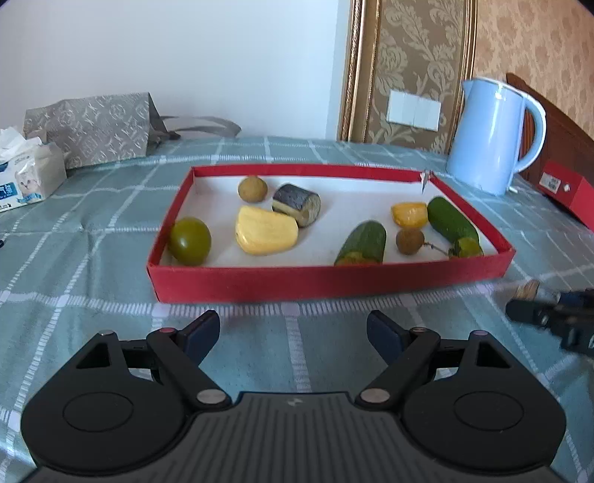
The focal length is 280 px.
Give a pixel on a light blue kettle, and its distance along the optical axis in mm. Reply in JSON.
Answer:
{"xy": [491, 137], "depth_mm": 426}

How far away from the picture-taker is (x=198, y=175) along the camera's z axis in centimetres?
30.9

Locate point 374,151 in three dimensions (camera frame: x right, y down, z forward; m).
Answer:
(0.171, -0.201, 0.581)

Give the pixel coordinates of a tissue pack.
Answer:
[25,175]

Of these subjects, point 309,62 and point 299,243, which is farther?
point 309,62

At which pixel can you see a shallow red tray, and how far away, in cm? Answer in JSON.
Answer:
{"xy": [327, 279], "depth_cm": 17.7}

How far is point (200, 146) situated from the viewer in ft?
1.62

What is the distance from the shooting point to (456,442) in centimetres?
3.8

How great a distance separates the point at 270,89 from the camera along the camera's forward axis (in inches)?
26.34

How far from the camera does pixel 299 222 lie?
25.8cm

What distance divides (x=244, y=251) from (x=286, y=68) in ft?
2.06

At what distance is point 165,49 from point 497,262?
824 millimetres

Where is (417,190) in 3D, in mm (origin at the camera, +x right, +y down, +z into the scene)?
(172, -73, 367)

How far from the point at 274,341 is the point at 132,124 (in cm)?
44.5

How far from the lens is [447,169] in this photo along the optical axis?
20.80 inches

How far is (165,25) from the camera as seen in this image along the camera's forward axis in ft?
1.67

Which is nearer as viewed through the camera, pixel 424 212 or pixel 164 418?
pixel 164 418

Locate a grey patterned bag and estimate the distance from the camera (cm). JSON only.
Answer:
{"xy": [96, 126], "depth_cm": 36.7}

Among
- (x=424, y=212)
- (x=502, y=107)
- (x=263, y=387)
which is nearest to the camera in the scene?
(x=263, y=387)

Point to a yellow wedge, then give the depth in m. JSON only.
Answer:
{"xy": [265, 231], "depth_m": 0.220}

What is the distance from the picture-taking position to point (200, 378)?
6.6cm

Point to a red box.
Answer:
[569,190]

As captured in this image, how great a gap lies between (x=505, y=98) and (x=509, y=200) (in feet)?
0.69
